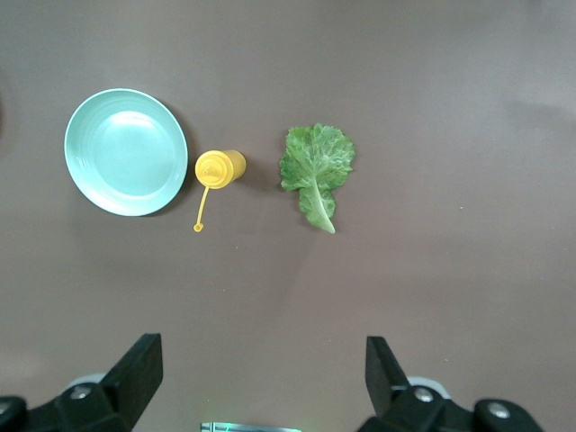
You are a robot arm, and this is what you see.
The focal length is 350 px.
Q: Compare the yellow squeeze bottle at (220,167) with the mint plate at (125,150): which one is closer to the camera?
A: It's the yellow squeeze bottle.
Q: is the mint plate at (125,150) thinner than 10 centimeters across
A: no
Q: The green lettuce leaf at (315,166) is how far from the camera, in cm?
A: Around 54.8 centimeters.
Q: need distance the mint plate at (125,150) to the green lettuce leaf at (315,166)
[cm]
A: Around 31.1 centimeters, point to point.
